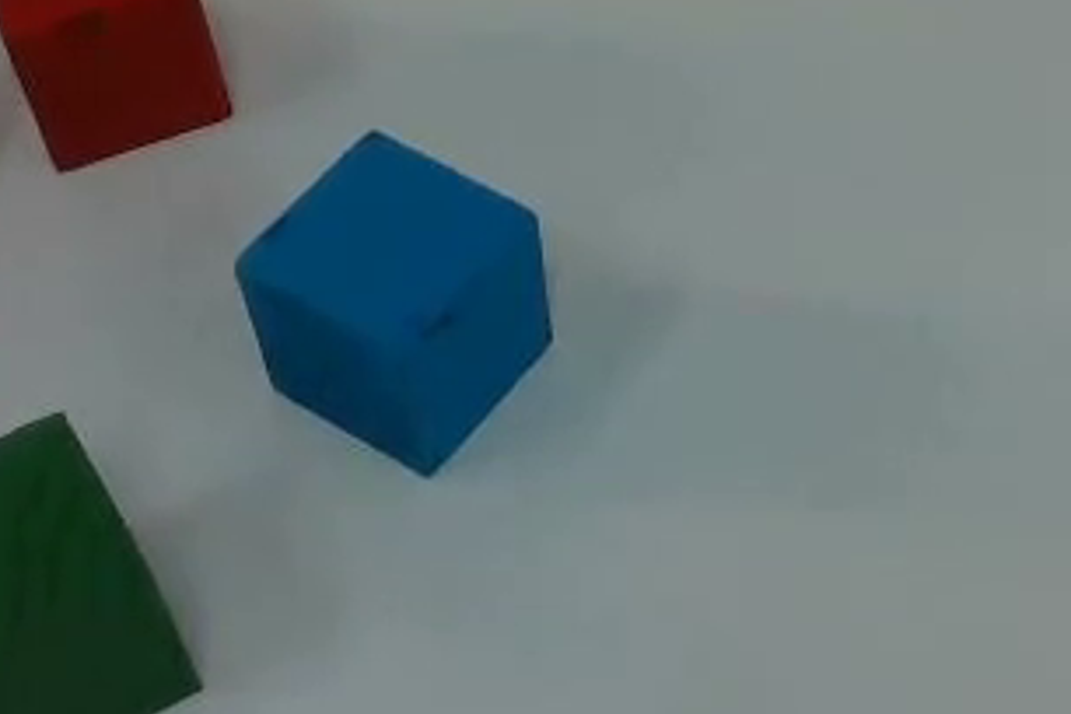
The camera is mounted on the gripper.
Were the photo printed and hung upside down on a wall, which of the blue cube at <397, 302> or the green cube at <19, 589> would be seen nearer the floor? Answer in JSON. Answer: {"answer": "the blue cube"}
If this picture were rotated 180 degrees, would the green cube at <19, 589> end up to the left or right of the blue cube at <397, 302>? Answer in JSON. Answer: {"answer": "right"}
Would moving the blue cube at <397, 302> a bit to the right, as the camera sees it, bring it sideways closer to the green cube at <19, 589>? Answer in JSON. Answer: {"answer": "no"}
